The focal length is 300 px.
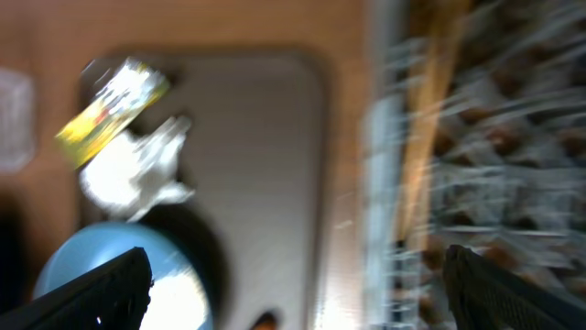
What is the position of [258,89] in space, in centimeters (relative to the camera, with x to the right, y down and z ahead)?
(-3.4, -7.9, 31.5)

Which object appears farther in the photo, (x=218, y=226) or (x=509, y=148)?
(x=218, y=226)

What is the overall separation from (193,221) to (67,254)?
0.140 m

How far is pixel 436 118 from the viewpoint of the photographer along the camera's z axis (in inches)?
10.81

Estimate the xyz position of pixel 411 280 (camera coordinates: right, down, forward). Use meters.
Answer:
(0.117, 0.112, 0.284)

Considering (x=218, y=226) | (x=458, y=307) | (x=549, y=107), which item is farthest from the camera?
(x=218, y=226)

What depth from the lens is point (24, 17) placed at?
1.227ft

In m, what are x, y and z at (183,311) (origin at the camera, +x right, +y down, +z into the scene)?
(-0.124, 0.172, 0.343)

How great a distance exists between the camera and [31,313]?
0.060 metres

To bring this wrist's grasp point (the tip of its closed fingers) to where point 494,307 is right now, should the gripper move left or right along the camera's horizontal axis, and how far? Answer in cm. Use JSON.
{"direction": "right", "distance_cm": 4.6}

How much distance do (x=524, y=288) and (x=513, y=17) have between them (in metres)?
0.290

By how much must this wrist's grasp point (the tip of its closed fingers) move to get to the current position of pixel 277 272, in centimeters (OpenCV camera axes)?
(-1.3, 8.3, 22.6)

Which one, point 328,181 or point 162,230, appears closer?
point 328,181

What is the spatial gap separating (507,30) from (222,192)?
0.315 meters

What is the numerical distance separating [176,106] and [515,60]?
13.31 inches

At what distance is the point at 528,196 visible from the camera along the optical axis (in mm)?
259

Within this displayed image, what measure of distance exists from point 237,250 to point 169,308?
113 millimetres

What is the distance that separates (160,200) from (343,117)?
22.2 cm

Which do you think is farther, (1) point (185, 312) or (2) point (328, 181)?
(1) point (185, 312)

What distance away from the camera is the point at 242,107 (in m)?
0.320

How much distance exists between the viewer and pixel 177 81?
0.334 meters

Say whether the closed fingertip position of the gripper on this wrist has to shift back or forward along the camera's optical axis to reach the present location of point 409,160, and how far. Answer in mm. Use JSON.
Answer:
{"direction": "forward", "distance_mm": 180}

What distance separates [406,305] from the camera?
0.286m

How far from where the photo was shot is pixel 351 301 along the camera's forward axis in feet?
1.005

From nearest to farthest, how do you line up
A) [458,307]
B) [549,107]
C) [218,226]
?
1. [458,307]
2. [549,107]
3. [218,226]

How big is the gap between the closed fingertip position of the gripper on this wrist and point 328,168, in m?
0.216

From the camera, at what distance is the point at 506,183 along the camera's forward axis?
26.2 cm
